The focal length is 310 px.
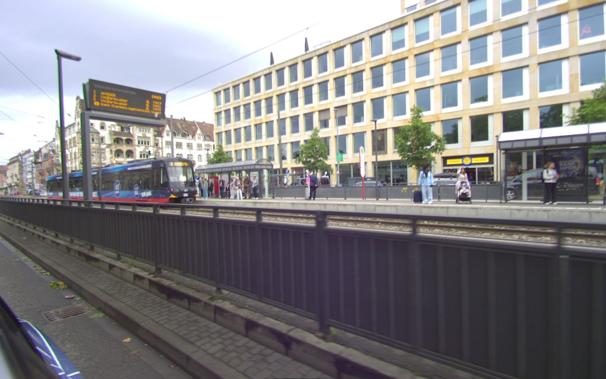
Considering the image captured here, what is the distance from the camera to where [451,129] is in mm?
38162

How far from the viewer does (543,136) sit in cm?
1190

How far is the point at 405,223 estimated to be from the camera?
1053 cm

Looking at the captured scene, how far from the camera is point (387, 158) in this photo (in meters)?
37.0

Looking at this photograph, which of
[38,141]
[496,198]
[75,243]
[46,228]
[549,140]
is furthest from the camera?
[38,141]

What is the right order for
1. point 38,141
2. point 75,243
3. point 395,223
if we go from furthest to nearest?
point 38,141 → point 395,223 → point 75,243

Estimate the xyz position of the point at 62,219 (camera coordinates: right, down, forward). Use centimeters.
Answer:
(-564, 72, 752)

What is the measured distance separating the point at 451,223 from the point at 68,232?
1127 centimetres

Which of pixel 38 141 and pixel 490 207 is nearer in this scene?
pixel 490 207

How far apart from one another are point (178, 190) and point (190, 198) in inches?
58.6

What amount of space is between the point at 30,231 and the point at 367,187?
50.9ft

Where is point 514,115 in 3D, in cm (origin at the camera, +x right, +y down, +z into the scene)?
(4034, -1320, 5862)

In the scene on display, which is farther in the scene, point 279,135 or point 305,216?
point 279,135

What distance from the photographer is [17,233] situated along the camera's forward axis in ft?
33.6

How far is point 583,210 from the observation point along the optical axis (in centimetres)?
938

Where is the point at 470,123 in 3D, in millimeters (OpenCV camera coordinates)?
(17176, -6299, 31435)

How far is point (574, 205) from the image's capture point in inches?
430

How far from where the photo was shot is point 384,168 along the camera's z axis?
45.9m

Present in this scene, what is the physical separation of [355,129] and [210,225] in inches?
1318

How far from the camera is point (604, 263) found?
3.75 meters

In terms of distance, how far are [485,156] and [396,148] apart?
351 inches

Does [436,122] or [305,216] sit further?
[436,122]

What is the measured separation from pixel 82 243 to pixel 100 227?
5.87 ft
